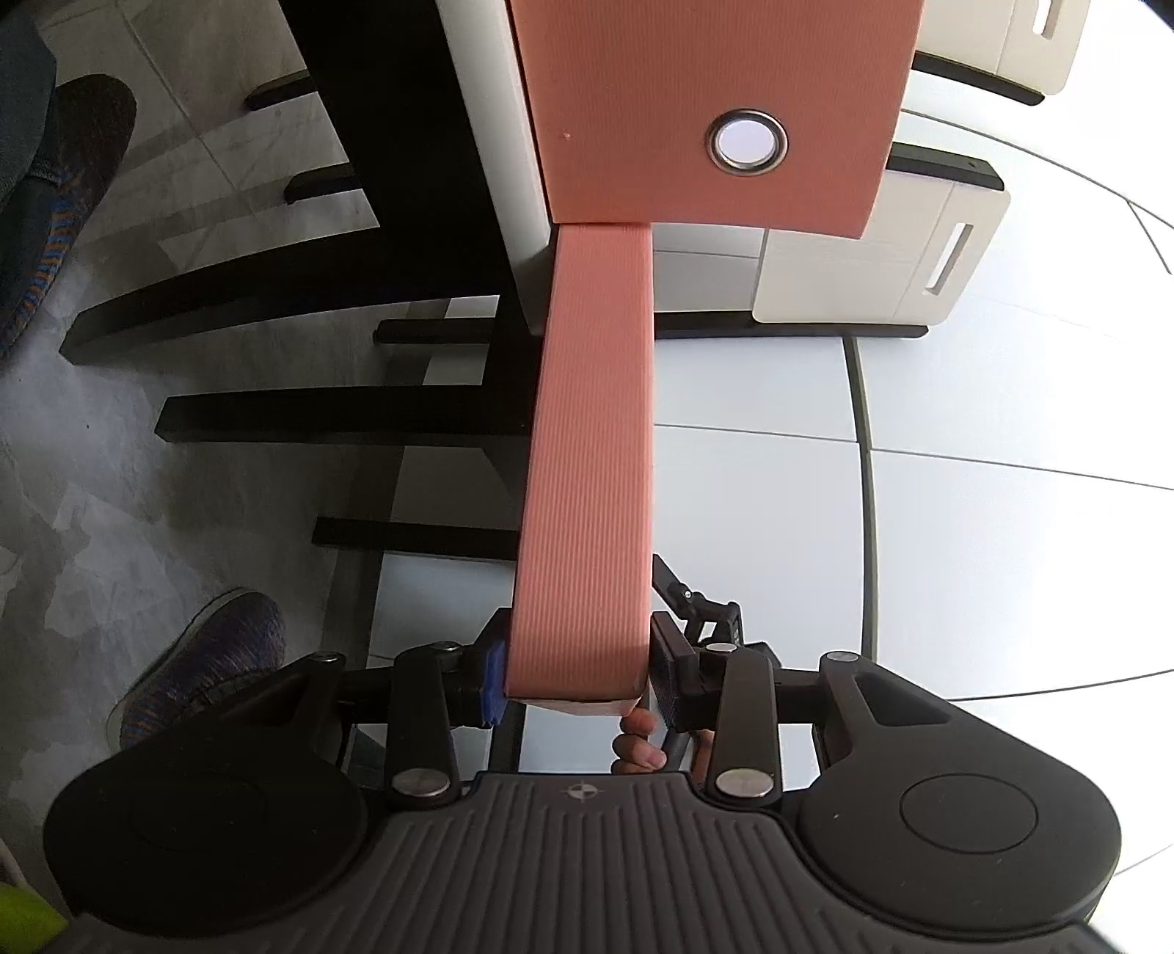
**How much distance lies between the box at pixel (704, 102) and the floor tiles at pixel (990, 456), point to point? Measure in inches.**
31.7 inches

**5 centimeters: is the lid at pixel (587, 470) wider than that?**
No

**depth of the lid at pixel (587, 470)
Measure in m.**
0.144 meters

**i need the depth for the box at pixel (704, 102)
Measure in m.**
0.129 meters

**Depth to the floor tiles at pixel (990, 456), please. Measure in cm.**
67.4 centimeters

